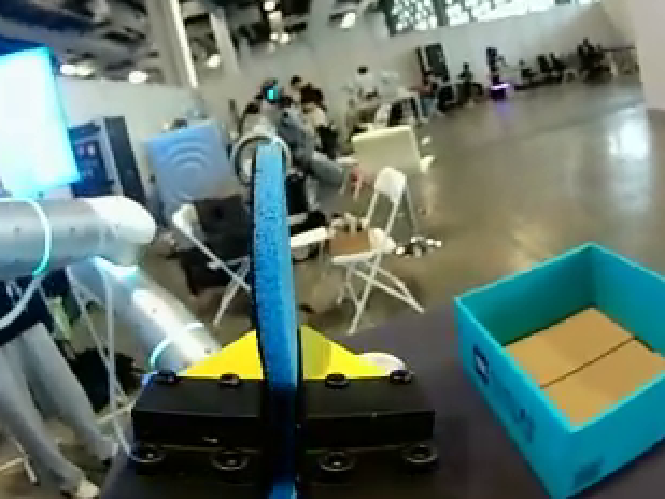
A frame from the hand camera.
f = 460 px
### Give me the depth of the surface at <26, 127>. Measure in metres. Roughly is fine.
1.57 metres

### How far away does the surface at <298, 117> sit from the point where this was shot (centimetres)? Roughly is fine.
344 centimetres

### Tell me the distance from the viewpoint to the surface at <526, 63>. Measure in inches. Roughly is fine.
275 inches

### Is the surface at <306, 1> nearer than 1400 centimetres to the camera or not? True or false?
true

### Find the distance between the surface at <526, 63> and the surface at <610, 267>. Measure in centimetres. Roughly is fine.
763 centimetres

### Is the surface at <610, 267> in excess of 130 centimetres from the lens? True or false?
false

